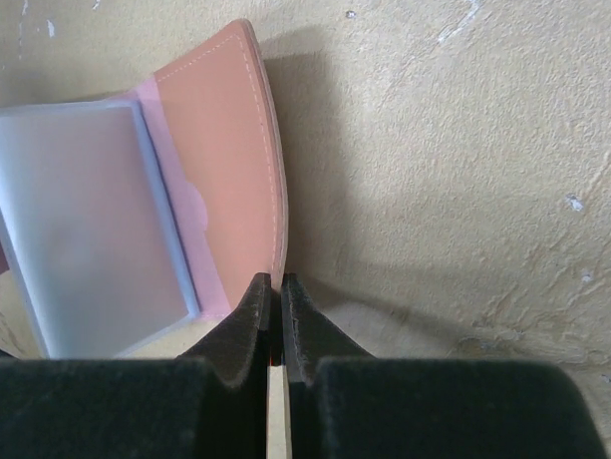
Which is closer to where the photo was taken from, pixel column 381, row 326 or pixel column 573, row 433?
In this photo, of pixel column 381, row 326 and pixel column 573, row 433, the one closer to the camera is pixel column 573, row 433.
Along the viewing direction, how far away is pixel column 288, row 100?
From the look of it, pixel column 288, row 100 is 14 cm from the camera.
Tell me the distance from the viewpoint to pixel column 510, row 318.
Looking through the camera, pixel column 510, row 318 is about 13 cm away.
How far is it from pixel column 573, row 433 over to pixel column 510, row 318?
As the crow flies, pixel column 573, row 433 to pixel column 510, row 318 is 10 cm.
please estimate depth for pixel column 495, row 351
The z-distance from the camera to pixel column 495, row 351 is 13 cm.
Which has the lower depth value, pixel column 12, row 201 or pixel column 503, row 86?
Of pixel column 12, row 201 and pixel column 503, row 86, nearest the camera position is pixel column 503, row 86.
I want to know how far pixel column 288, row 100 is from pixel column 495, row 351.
The distance separating pixel column 288, row 100 and pixel column 495, row 351 is roughly 10 cm.
